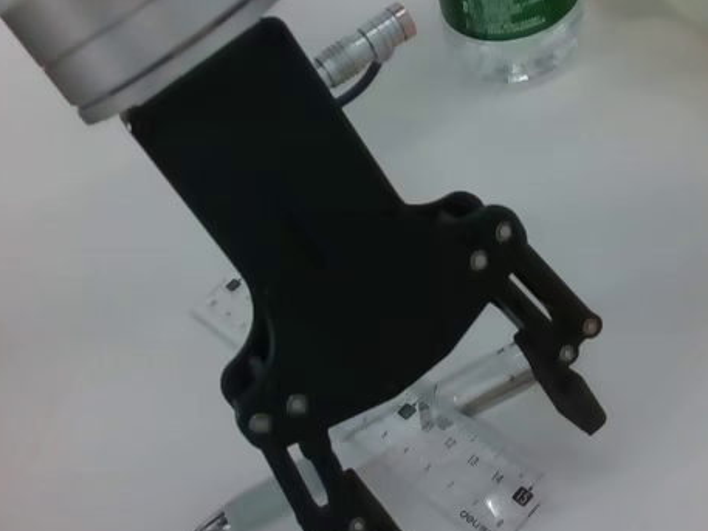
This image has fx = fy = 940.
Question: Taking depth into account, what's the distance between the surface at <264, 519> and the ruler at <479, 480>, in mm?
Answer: 72

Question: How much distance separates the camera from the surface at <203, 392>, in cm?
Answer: 34.9

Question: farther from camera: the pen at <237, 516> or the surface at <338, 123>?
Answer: pen at <237, 516>

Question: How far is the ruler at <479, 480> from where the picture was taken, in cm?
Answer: 30.4

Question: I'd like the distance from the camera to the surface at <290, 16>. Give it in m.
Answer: 0.464

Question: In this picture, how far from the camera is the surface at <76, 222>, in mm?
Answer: 416

